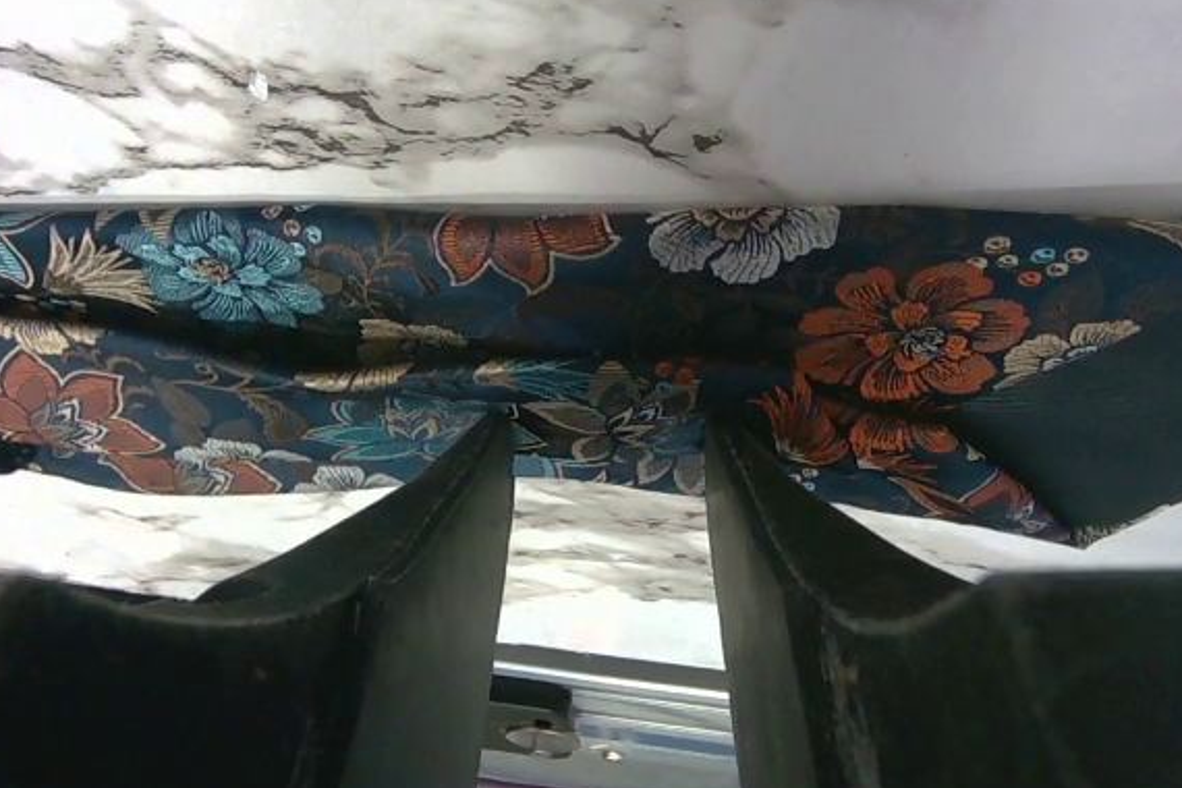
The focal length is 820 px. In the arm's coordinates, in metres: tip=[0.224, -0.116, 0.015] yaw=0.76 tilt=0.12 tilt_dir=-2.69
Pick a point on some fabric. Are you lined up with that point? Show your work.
Fabric: at (276, 349)
Where the gripper would land: (611, 431)
Offset right in the image ≈ -0.058 m
Offset up in the image ≈ 0.017 m
Image right, in the arm's axes = (cos(yaw), sin(yaw)) = (cos(0.76), sin(0.76)) = (0.725, 0.689)
Image up, in the arm's axes = (-sin(yaw), cos(yaw)) = (-0.689, 0.725)
Move = offset right × image right + offset up × image up = -0.058 × (0.725, 0.689) + 0.017 × (-0.689, 0.725) = (-0.054, -0.028) m
Goal = tip + move = (0.224, -0.116) + (-0.054, -0.028) = (0.170, -0.144) m
Length of the move = √((-0.054)² + (-0.028)²) = 0.061 m
Lined up (within 0.02 m)? 0.061 ≥ 0.02, so no
